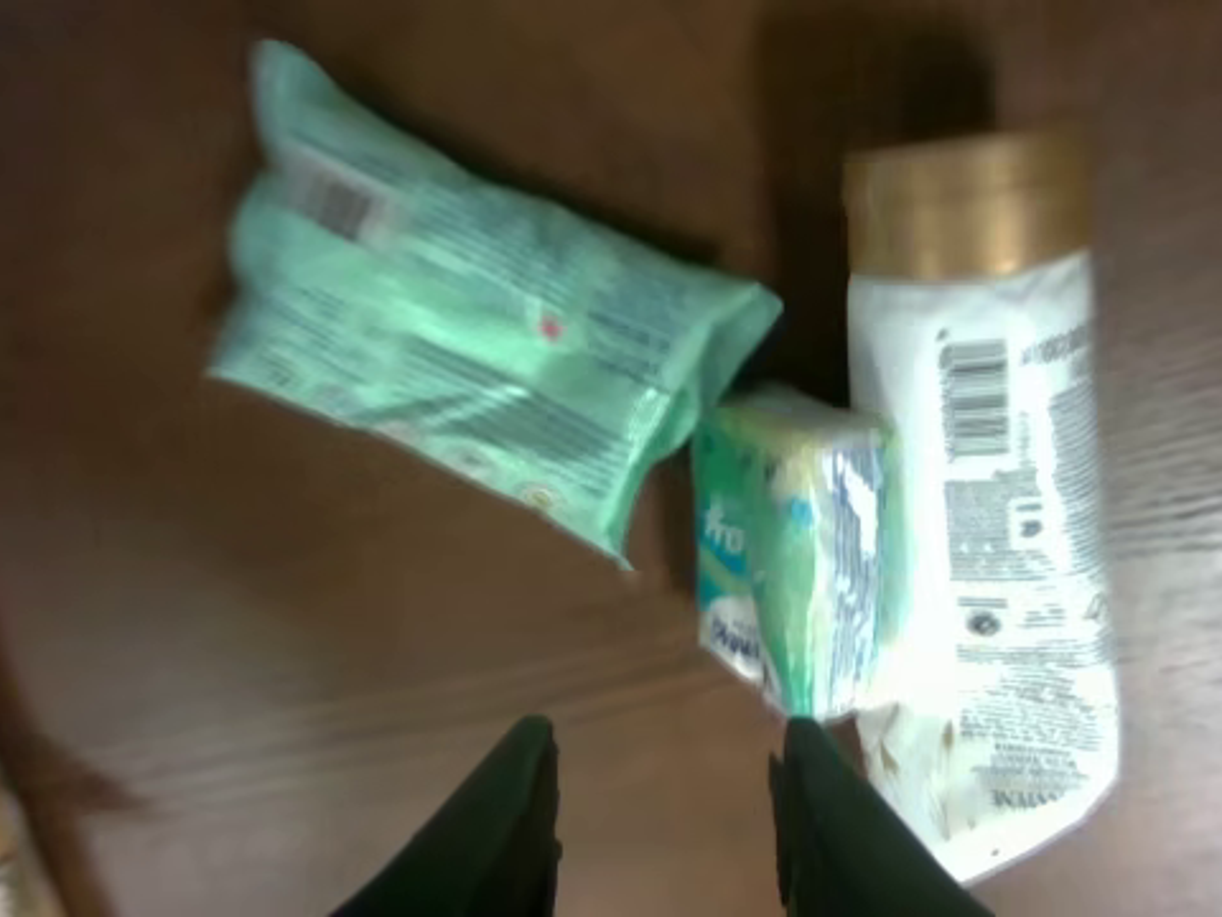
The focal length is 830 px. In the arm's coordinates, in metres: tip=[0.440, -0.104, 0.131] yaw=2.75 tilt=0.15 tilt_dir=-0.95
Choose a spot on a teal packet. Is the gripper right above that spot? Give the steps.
Teal packet: at (790, 457)
Where the gripper would land: (722, 444)
Gap right in the picture ≈ 0.016 m
Gap up in the picture ≈ 0.003 m
Picture right, in the arm's axes = (cos(yaw), sin(yaw)) = (cos(2.75), sin(2.75)) = (-0.924, 0.382)
Picture up, in the arm's axes = (-sin(yaw), cos(yaw)) = (-0.382, -0.924)
Move = gap right × picture right + gap up × picture up = 0.016 × (-0.924, 0.382) + 0.003 × (-0.382, -0.924) = (-0.016, 0.003) m
New position = tip + move = (0.440, -0.104) + (-0.016, 0.003) = (0.424, -0.101) m
Length of the move = √((-0.016)² + 0.003²) = 0.016 m
Lined up (within 0.02 m)? 0.016 < 0.02, so yes
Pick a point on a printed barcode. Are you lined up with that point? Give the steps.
Printed barcode: at (971, 357)
Where the gripper would land: (722, 444)
Gap right in the picture ≈ 0.052 m
Gap up in the picture ≈ 0.026 m
Picture right, in the arm's axes = (cos(yaw), sin(yaw)) = (cos(2.75), sin(2.75)) = (-0.924, 0.382)
Picture up, in the arm's axes = (-sin(yaw), cos(yaw)) = (-0.382, -0.924)
Move = gap right × picture right + gap up × picture up = 0.052 × (-0.924, 0.382) + 0.026 × (-0.382, -0.924) = (-0.058, -0.004) m
New position = tip + move = (0.440, -0.104) + (-0.058, -0.004) = (0.382, -0.108) m
Length of the move = √((-0.058)² + (-0.004)²) = 0.058 m
Lined up (within 0.02 m)? 0.058 ≥ 0.02, so no
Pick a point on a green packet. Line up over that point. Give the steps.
Green packet: at (456, 319)
Where the gripper would land: (722, 444)
Gap right in the picture ≈ -0.063 m
Gap up in the picture ≈ 0.028 m
Picture right, in the arm's axes = (cos(yaw), sin(yaw)) = (cos(2.75), sin(2.75)) = (-0.924, 0.382)
Picture up, in the arm's axes = (-sin(yaw), cos(yaw)) = (-0.382, -0.924)
Move = gap right × picture right + gap up × picture up = -0.063 × (-0.924, 0.382) + 0.028 × (-0.382, -0.924) = (0.048, -0.050) m
New position = tip + move = (0.440, -0.104) + (0.048, -0.050) = (0.488, -0.154) m
Length of the move = √(0.048² + (-0.050)²) = 0.069 m
Lined up before moving (within 0.02 m)? 0.069 ≥ 0.02, so no
